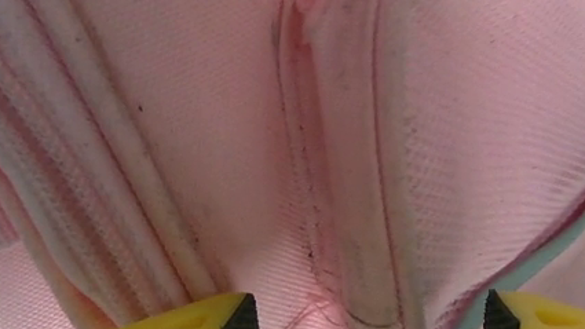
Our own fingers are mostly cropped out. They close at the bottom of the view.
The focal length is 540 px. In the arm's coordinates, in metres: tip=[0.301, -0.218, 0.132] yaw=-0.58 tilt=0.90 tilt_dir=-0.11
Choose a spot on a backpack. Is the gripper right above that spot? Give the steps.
Backpack: pixel (369, 57)
Spot straight below the gripper: (351, 307)
Offset right in the image ≈ -0.003 m
Offset up in the image ≈ 0.045 m
Image right, in the arm's axes = (cos(yaw), sin(yaw)) = (cos(-0.58), sin(-0.58)) = (0.836, -0.548)
Image up, in the arm's axes = (-sin(yaw), cos(yaw)) = (0.548, 0.836)
Move = offset right × image right + offset up × image up = -0.003 × (0.836, -0.548) + 0.045 × (0.548, 0.836) = (0.022, 0.039) m
Target = tip + move = (0.301, -0.218) + (0.022, 0.039) = (0.323, -0.179) m
Distance to move = √(0.022² + 0.039²) = 0.045 m
Lined up (within 0.02 m)? 0.045 ≥ 0.02, so no
